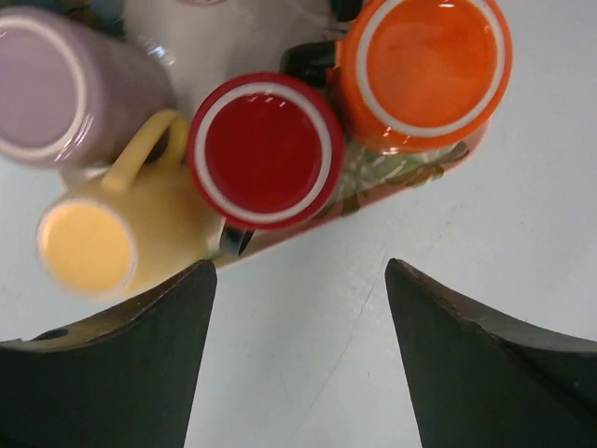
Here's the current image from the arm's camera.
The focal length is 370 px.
**Question:** In the camera's image, would moving the yellow-green mug at [118, 233] straight to the right head it toward the orange mug at [415, 77]?
**Answer:** yes

**Question:** Is the gripper's right side, from the camera's view, the side facing the orange mug at [415, 77]?
**Answer:** yes

**Question:** Would a gripper starting at the right edge of the image have more or less risk of hitting the yellow-green mug at [118, 233] than one at the left edge?
**Answer:** less

